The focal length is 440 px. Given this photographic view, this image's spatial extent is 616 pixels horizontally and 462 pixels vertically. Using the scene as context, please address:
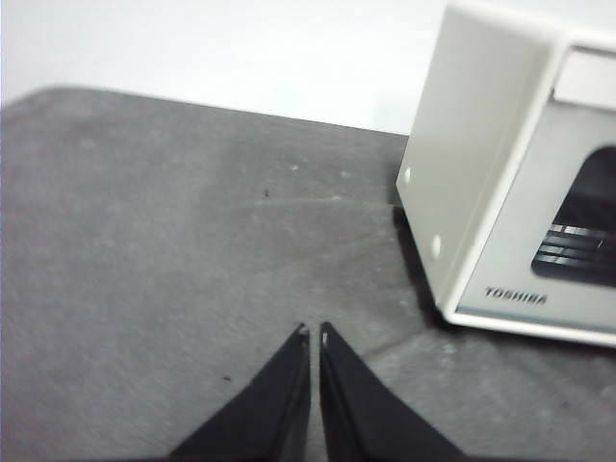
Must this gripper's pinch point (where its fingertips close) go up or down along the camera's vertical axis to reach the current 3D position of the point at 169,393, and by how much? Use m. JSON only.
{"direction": "down", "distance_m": 0.061}

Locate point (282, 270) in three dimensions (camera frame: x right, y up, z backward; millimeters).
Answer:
(-27, -32, -358)

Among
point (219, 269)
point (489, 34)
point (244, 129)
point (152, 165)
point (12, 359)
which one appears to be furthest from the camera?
point (244, 129)

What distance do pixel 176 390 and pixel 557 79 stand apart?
0.835 feet

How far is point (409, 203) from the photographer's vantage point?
41.1 cm

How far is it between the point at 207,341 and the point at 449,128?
0.760 ft

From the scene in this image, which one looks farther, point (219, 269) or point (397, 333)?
point (219, 269)

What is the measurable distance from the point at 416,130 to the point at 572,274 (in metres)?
0.20

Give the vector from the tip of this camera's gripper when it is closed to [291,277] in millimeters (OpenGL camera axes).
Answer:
(-20, -8, -229)

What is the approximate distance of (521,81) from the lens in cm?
23.3

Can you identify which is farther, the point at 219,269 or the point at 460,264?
the point at 219,269

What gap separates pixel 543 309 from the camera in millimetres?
286

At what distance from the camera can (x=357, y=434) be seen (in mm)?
70

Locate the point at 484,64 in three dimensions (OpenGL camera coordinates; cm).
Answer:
(10.8, 10.7, -28.1)

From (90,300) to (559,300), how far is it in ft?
1.01

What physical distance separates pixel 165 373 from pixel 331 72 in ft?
1.77

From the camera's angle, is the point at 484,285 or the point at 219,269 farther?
the point at 219,269

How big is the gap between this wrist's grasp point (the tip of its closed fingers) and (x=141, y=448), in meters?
0.15

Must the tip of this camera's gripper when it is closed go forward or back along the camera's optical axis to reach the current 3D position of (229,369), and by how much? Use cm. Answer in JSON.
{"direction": "forward", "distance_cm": 14.3}

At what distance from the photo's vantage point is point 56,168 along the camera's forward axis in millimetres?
444

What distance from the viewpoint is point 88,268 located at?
32.4 cm

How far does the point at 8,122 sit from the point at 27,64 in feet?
0.64

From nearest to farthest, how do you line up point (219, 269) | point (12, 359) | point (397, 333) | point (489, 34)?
point (12, 359) → point (489, 34) → point (397, 333) → point (219, 269)

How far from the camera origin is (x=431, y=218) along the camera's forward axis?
13.64 inches

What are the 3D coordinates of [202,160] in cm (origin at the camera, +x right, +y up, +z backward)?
(-13.3, 8.4, -51.7)

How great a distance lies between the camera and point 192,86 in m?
0.68

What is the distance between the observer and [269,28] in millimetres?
637
